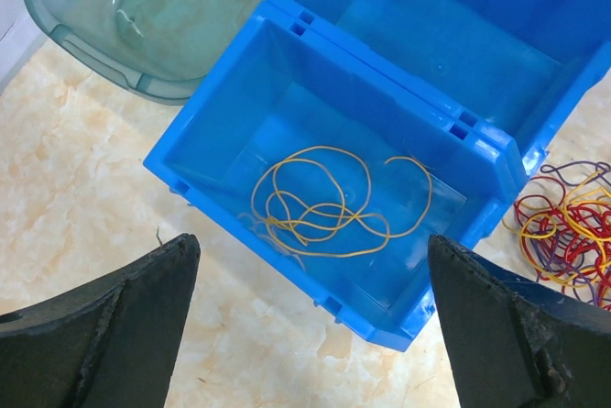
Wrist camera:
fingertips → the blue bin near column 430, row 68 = 29.3 centimetres
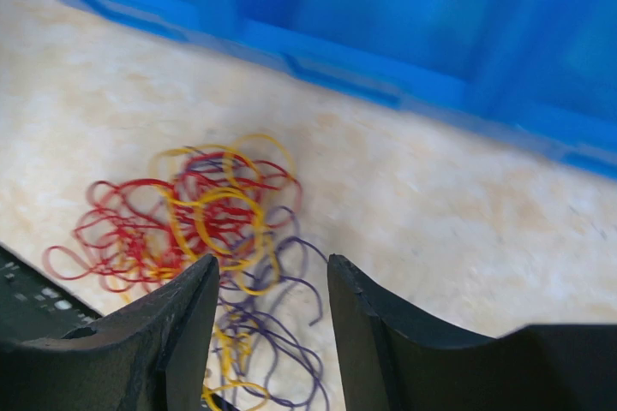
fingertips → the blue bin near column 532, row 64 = 13.2 centimetres
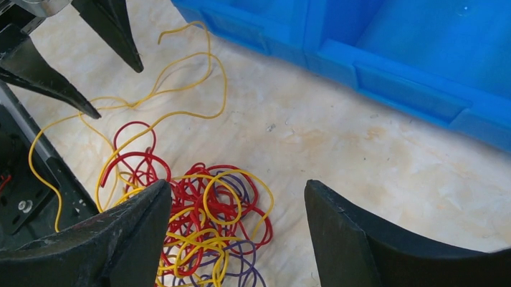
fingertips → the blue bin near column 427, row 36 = 21.6 centimetres
